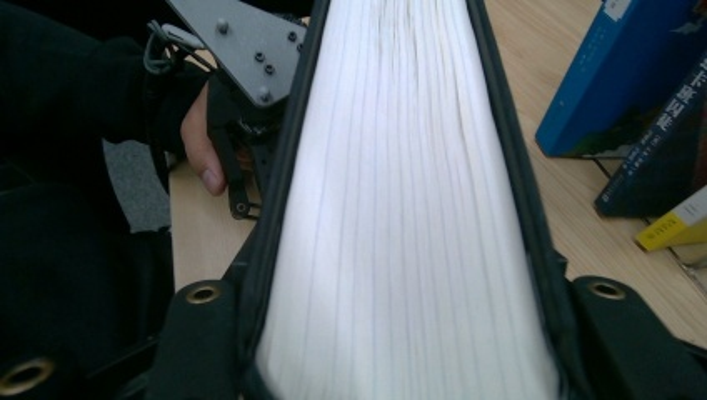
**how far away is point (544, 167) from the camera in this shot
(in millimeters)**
329 millimeters.

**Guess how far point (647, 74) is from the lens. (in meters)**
That's 0.264 meters.

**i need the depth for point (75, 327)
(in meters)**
It's about 0.240 meters away.

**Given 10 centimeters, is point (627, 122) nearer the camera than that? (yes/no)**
no

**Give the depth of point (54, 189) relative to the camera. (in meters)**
0.285 meters or so.

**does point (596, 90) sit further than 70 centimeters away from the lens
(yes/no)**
no

